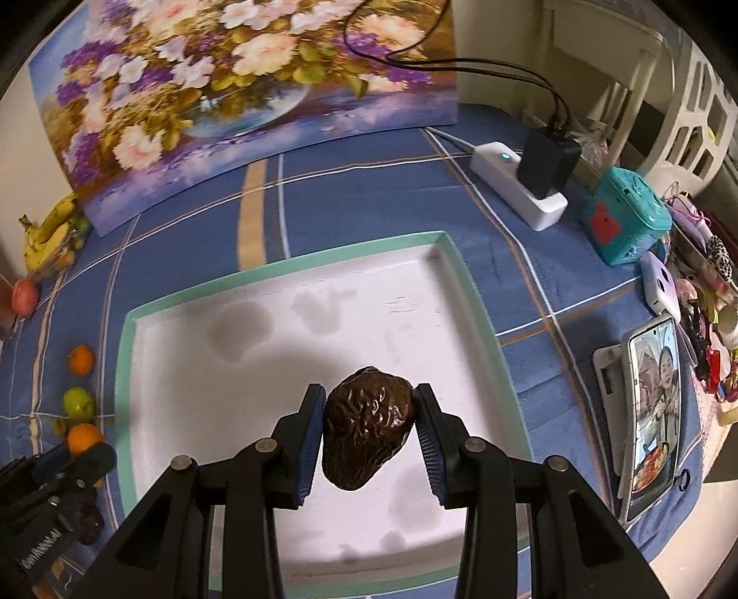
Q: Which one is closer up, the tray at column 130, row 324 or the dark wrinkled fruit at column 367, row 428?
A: The dark wrinkled fruit.
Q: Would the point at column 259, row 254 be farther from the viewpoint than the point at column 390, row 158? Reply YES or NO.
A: NO.
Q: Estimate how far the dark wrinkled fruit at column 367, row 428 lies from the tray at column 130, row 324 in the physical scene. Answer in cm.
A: 24.3 centimetres.
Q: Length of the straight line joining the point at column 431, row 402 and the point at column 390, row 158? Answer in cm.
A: 29.5 centimetres.
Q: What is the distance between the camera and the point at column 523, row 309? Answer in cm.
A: 20.9 centimetres.
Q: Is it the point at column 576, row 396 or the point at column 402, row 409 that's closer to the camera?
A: The point at column 402, row 409.
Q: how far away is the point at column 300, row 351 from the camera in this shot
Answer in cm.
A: 20.2 centimetres.
